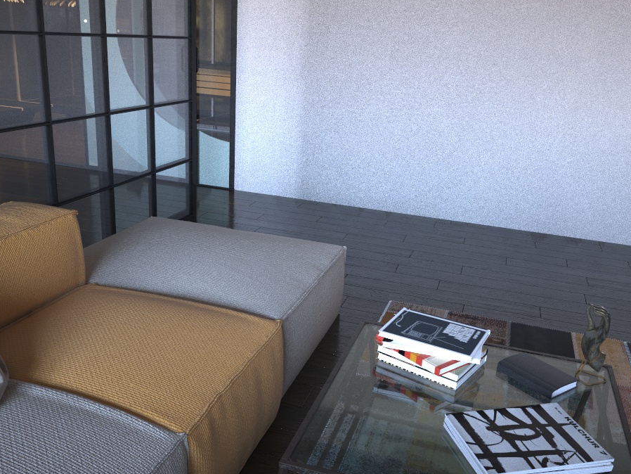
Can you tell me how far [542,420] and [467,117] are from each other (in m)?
3.34

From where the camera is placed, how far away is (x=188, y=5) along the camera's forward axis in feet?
12.5

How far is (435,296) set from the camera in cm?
329

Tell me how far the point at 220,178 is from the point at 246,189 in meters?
0.25

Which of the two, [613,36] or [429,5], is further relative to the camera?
[429,5]

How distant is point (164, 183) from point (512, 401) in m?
2.76

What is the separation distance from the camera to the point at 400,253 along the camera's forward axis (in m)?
3.92

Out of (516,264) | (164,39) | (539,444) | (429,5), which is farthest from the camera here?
(429,5)

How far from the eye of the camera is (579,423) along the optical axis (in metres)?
1.52

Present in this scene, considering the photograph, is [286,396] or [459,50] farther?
[459,50]

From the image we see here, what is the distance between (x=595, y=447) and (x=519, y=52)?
3.46 meters

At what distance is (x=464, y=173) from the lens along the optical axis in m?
4.60

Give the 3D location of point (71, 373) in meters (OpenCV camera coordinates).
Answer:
(-0.63, 0.35, 1.61)

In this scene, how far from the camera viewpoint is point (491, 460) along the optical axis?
51.4 inches

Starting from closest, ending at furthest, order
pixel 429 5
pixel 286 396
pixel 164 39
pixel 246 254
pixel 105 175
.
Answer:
pixel 286 396 < pixel 246 254 < pixel 105 175 < pixel 164 39 < pixel 429 5

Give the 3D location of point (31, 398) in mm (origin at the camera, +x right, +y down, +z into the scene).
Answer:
(-672, 382, 1483)

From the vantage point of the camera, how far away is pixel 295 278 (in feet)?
8.00

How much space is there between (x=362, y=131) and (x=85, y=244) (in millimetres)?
2342

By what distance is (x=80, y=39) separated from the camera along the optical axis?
2.93 metres

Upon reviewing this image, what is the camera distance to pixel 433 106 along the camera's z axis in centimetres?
454

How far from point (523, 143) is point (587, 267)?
1.04m

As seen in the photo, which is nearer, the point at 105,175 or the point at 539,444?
the point at 539,444

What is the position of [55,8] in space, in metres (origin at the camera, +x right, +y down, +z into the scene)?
(-1.12, -0.99, 2.75)
